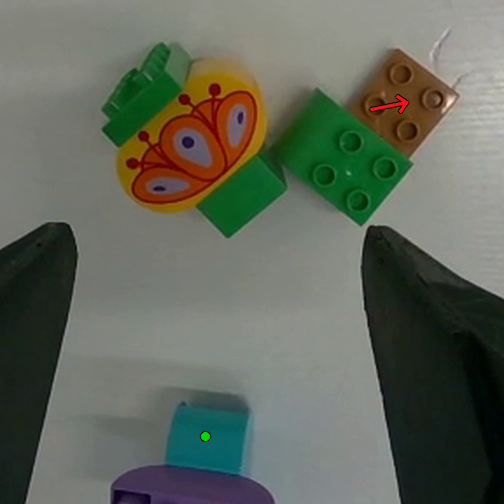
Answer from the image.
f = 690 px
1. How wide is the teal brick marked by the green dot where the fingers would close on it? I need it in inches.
1.3 in
